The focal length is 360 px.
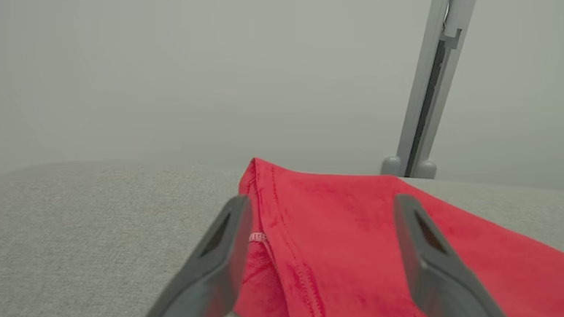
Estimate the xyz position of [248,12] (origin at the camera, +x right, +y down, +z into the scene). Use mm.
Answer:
(-56, -251, 645)

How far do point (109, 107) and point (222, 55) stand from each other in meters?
0.255

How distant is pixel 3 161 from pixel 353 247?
2.882 feet

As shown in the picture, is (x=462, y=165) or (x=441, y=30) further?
(x=462, y=165)

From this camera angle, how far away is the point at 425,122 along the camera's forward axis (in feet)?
2.370

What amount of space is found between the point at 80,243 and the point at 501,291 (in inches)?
12.67

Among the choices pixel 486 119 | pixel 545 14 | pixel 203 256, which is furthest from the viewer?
pixel 486 119

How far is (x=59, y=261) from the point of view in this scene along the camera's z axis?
0.283m

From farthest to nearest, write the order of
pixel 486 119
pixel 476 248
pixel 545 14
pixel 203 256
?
pixel 486 119
pixel 545 14
pixel 476 248
pixel 203 256

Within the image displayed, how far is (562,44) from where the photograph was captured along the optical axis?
59.3 cm

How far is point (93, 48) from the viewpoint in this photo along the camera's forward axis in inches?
27.53

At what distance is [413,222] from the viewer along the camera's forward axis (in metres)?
0.089

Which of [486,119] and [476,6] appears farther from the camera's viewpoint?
[486,119]

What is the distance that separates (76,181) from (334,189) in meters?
0.283

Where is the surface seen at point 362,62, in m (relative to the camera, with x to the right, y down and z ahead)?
(0.151, -0.179, 0.665)

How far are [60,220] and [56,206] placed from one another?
3.0 centimetres

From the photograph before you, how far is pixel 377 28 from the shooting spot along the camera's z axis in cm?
63.4

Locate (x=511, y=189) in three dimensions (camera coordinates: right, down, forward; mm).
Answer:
(286, 39, 409)

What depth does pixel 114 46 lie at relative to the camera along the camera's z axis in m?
0.694

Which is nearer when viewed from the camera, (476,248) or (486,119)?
(476,248)

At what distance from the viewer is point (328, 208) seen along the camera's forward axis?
28.2 centimetres

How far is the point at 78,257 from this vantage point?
289mm

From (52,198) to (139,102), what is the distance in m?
0.405
